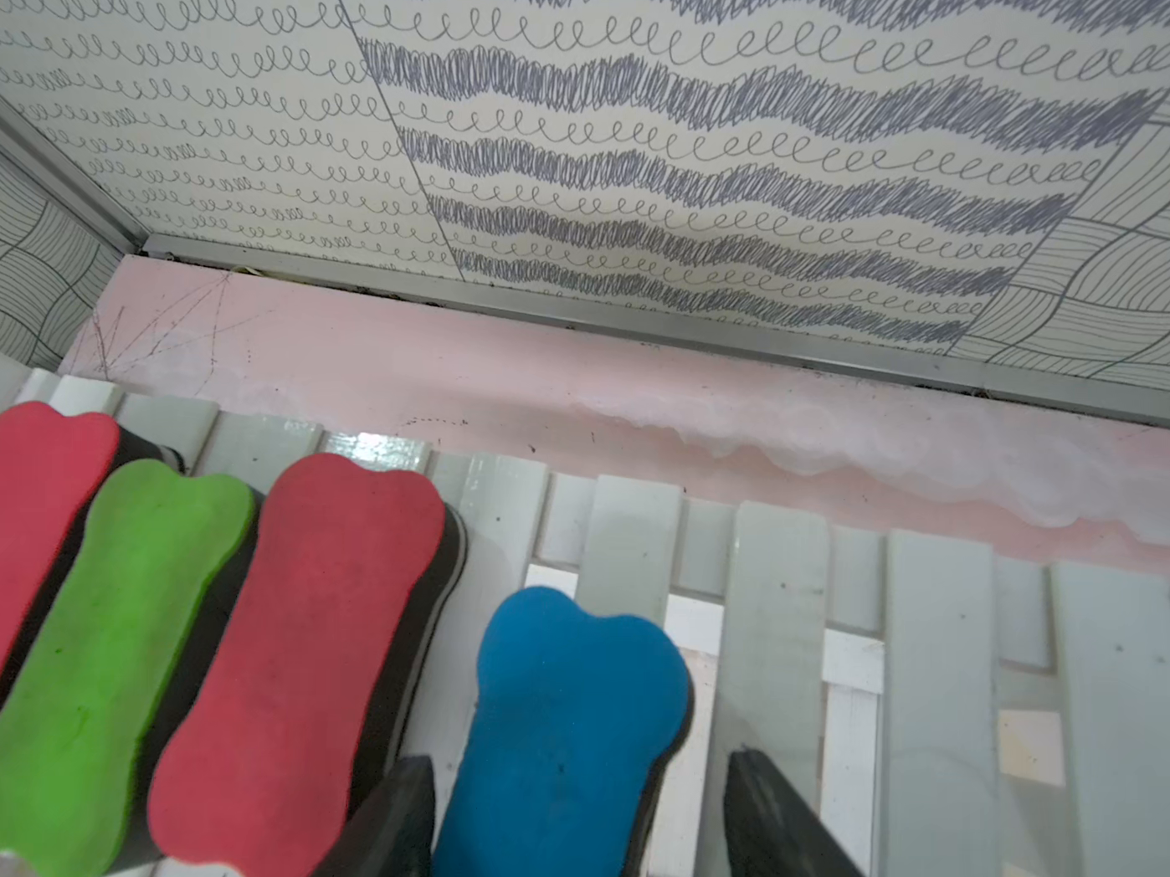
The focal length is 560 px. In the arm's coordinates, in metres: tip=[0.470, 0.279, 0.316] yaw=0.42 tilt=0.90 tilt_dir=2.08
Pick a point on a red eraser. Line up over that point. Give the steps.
Red eraser: pixel (256, 765)
Spot straight below the gripper: (626, 755)
Error right in the image ~ -0.056 m
Error up in the image ~ 0.002 m
Image right, in the arm's axes = (cos(yaw), sin(yaw)) = (cos(0.42), sin(0.42)) = (0.913, 0.408)
Image up, in the arm's axes = (-sin(yaw), cos(yaw)) = (-0.408, 0.913)
Move = error right * image right + error up * image up = -0.056 * (0.913, 0.408) + 0.002 * (-0.408, 0.913) = (-0.052, -0.021) m
Target = tip + move = (0.470, 0.279) + (-0.052, -0.021) = (0.418, 0.258) m
Distance to move = sqrt((-0.052)**2 + (-0.021)**2) = 0.056 m
Lined up to begin with (within 0.02 m)? 0.056 >= 0.02, so no
